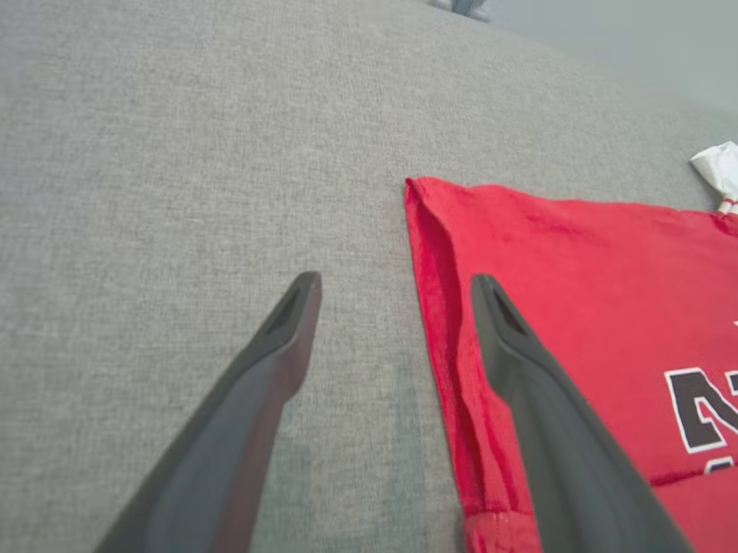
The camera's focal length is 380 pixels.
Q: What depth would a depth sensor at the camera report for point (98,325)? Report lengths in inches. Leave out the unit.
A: 5.5
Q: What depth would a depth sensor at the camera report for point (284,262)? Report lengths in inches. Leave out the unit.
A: 6.5
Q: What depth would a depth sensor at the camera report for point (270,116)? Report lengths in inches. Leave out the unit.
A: 7.6
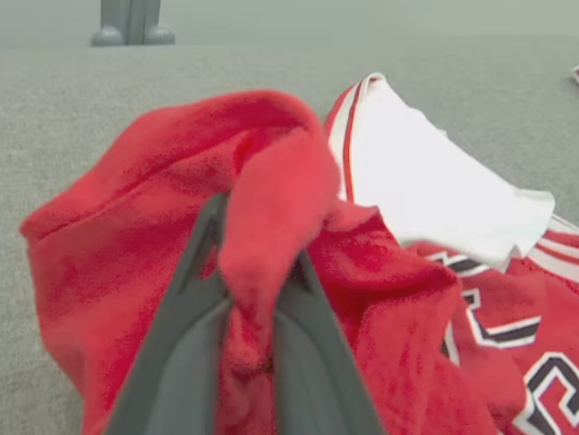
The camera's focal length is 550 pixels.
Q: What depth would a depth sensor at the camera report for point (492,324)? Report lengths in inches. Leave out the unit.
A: 8.1
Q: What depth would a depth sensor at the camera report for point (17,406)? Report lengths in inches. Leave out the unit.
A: 6.8
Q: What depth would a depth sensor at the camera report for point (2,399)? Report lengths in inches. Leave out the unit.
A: 6.8
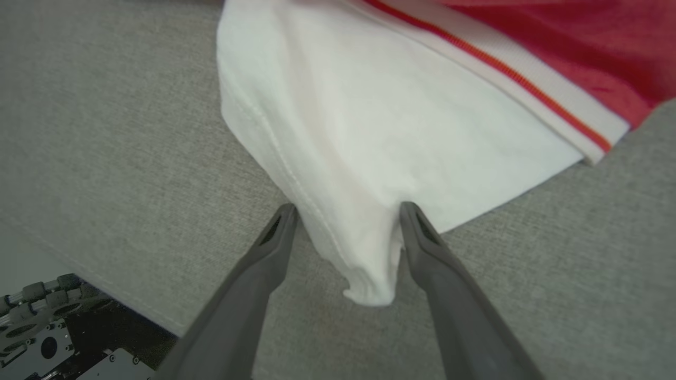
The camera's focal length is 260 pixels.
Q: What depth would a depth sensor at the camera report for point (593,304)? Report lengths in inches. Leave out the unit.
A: 3.3
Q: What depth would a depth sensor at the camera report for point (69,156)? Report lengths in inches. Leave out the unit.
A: 4.9
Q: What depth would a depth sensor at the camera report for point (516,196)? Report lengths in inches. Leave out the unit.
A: 3.5
